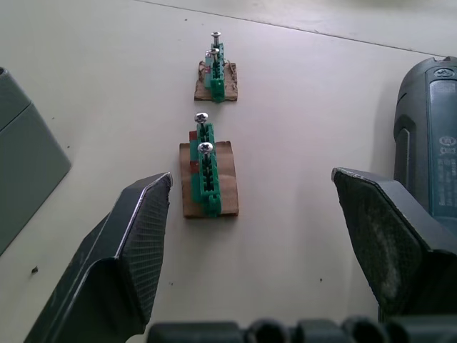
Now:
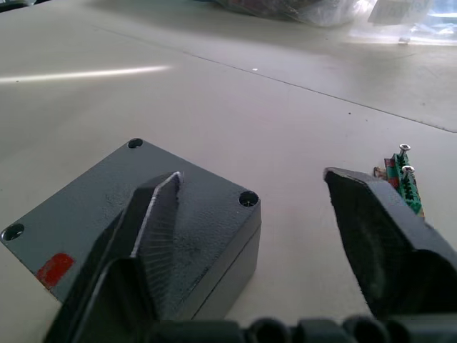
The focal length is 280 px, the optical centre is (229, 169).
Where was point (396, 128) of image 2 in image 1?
[227, 28]
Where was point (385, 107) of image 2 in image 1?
[221, 11]
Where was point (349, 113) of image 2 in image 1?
[185, 19]
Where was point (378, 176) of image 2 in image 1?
[202, 69]
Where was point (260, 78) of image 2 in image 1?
out of view
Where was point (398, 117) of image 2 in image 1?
[231, 18]
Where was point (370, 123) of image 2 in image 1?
[204, 26]
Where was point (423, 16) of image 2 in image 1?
out of view
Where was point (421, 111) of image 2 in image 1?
[253, 10]
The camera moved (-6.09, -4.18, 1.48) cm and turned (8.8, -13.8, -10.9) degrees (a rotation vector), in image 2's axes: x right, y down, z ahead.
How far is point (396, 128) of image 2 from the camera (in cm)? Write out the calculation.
Same point in image 1: (227, 28)
Lens distortion: small
Corrected for the turn = (227, 28) rotated by (-8.8, 13.8, 10.9) degrees = (316, 83)
Shift in x = 316 − 396 = -80 px
Pixels from centre = 316 − 229 = 87 px
Depth = (focal length × move right − pixels from centre × move ahead) / shift = (280 × (-6.09) − 87 × 1.48) / (-80) = (-1705.2 − 128.76) / (-80) = -1833.96 / (-80) = 22.9 cm
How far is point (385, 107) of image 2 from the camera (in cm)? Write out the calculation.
Same point in image 1: (221, 11)
Lens distortion: small
Corrected for the turn = (221, 11) rotated by (-8.8, 13.8, 10.9) degrees = (313, 67)
Shift in x = 313 − 385 = -72 px
Pixels from centre = 313 − 229 = 84 px
Depth = (focal length × move right − pixels from centre × move ahead) / shift = (280 × (-6.09) − 84 × 1.48) / (-72) = (-1705.2 − 124.32) / (-72) = -1829.52 / (-72) = 25.4 cm
